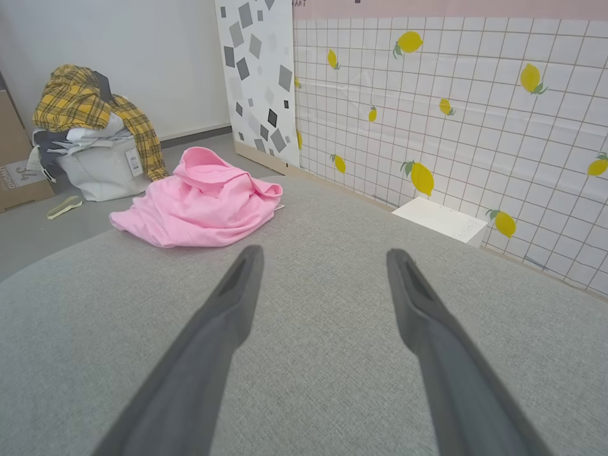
Before the grasp: does the white bag at (103, 170) fit within a 200 mm grip aperture? no
nearer the camera? the white bag at (103, 170) or the garment at (204, 206) the garment
What is the true 3D distance from the white bag at (103, 170) to the garment at (204, 206)? 1122 mm
